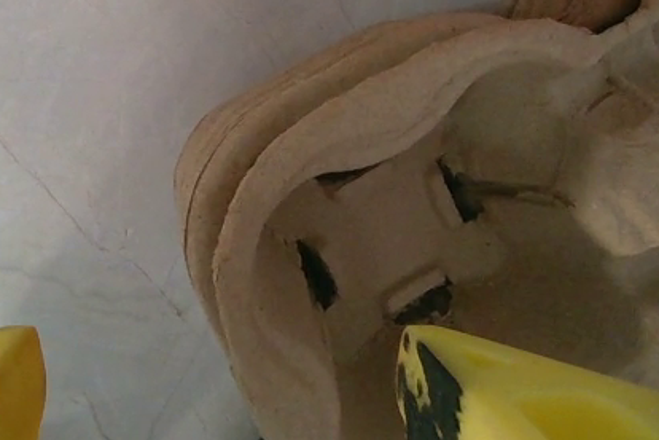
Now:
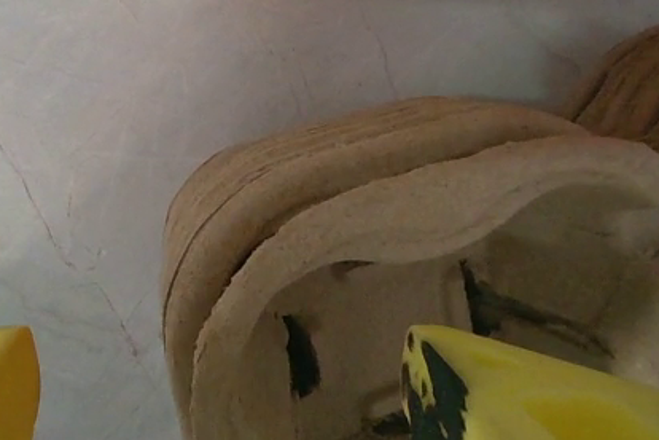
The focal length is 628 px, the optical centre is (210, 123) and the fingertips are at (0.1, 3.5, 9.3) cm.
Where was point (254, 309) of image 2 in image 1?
[253, 228]
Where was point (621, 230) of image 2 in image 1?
[556, 97]
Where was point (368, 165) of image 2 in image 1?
[325, 91]
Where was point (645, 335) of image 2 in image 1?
[593, 180]
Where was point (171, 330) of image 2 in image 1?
[194, 270]
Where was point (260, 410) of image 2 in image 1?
[284, 317]
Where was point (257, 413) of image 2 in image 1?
[281, 319]
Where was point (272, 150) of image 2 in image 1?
[247, 100]
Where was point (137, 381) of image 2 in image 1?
[186, 338]
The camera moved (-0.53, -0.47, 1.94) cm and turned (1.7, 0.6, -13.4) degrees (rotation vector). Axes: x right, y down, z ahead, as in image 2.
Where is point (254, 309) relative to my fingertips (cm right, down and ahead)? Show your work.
Same point in image 1: (253, 228)
Lens distortion: small
Without the rotation = (253, 228) rotated by (-1.7, -0.6, 13.4) degrees = (219, 253)
Disparity in y = 253 - 309 = -56 px
Pixels from centre = 253 - 123 = 130 px
Depth = (focal length · move down - pixels from centre · move ahead) / disparity = (628 · (-0.47) - 130 · 1.94) / (-56) = (-295.16 - 252.2) / (-56) = -547.36 / (-56) = 9.8 cm
Right of the camera = (x - centre x) · depth / focal length = (254 - 210) · 9.8 / 628 = 0.7 cm
Down from the camera = (y - centre y) · depth / focal length = (309 - 123) · 9.8 / 628 = 2.9 cm
From the fingertips = (right, down, depth) - fingertips = (0.7, 2.9, 9.8) - (0.1, 3.5, 9.3) = (0.6, -0.6, 0.5) cm
Between the fingers? maybe
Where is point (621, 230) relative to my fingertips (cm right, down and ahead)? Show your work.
Same point in image 1: (556, 97)
Lens distortion: small
Without the rotation = (556, 97) rotated by (-1.7, -0.6, 13.4) degrees = (542, 195)
Disparity in x = 542 - 621 = -79 px
Pixels from centre = 542 - 210 = 332 px
Depth = (focal length · move right - pixels from centre · move ahead) / disparity = (628 · (-0.53) - 332 · 1.94) / (-79) = (-332.84 - 644.08) / (-79) = -976.92 / (-79) = 12.4 cm
Right of the camera = (x - centre x) · depth / focal length = (621 - 210) · 12.4 / 628 = 8.1 cm
Down from the camera = (y - centre y) · depth / focal length = (230 - 123) · 12.4 / 628 = 2.1 cm
From the fingertips = (right, down, depth) - fingertips = (8.1, 2.1, 12.4) - (0.1, 3.5, 9.3) = (8.0, -1.4, 3.1) cm
Between the fingers? no
